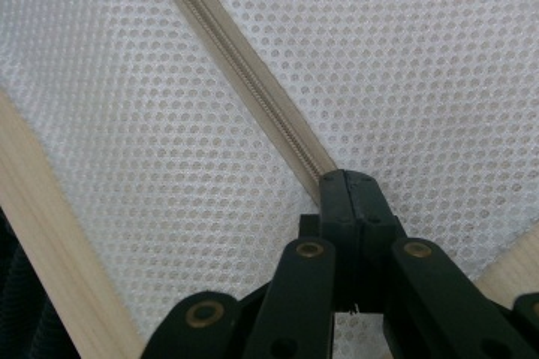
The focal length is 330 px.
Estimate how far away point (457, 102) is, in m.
0.11
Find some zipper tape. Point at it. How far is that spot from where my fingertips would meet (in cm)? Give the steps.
Where the fingertips would meet: pixel (342, 198), depth ≈ 11.2 cm
Zipper tape: pixel (255, 90), depth ≈ 12.1 cm
Ahead = object depth - fingertip depth = 12.1 - 11.2 = 0.9 cm
Right of the fingertips ≈ -3.2 cm
Down from the fingertips ≈ -3.9 cm
Distance = sqrt(ahead^2 + right^2 + down^2) = sqrt(0.9^2 + (-3.2)^2 + (-3.9)^2) = 5.1 cm
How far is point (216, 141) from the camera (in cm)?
11.9
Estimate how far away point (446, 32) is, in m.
0.11
